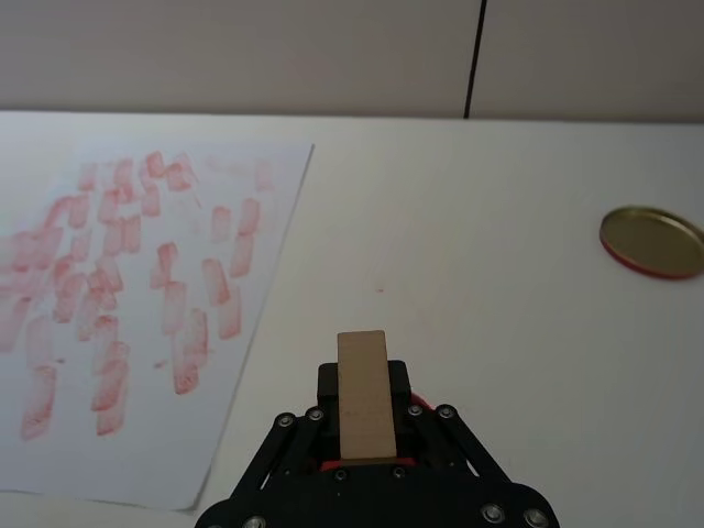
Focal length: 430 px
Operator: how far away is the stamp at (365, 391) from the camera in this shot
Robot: 15 centimeters or so.
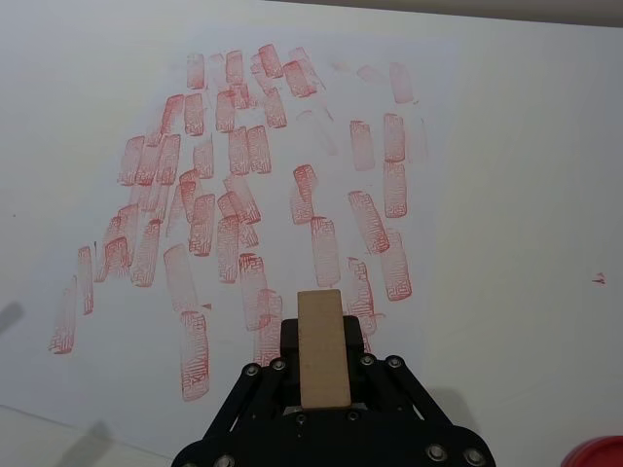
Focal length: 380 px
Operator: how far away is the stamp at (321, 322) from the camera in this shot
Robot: 15 centimeters or so.
